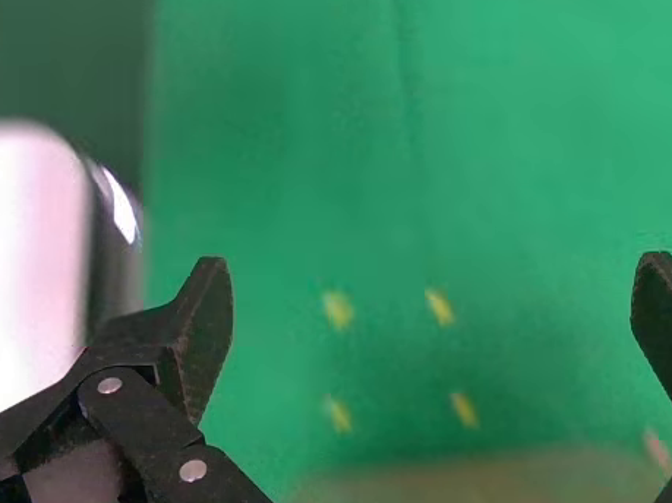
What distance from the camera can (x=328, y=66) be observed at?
0.427 m

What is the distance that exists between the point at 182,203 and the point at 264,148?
64 mm

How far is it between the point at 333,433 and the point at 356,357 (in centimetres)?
4.6

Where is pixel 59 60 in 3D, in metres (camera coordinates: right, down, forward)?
(-0.192, -0.134, 0.459)

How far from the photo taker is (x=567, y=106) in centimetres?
40.0

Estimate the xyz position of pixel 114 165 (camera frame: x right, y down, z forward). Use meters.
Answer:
(-0.145, -0.057, 0.436)

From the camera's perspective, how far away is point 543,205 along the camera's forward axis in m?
0.389

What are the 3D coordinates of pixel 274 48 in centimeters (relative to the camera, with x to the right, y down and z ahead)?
(-4.1, -13.8, 43.5)

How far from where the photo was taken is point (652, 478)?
13.79 inches

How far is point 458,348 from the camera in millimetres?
379

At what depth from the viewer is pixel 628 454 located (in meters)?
0.354

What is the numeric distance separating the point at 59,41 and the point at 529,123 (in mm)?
331

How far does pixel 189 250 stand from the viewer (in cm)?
41.4

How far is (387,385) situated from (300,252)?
9.8 centimetres

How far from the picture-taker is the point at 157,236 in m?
0.419

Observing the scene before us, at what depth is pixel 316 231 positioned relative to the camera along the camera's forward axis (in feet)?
1.331

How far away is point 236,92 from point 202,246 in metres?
0.106

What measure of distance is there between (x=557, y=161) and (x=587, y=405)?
0.151 m
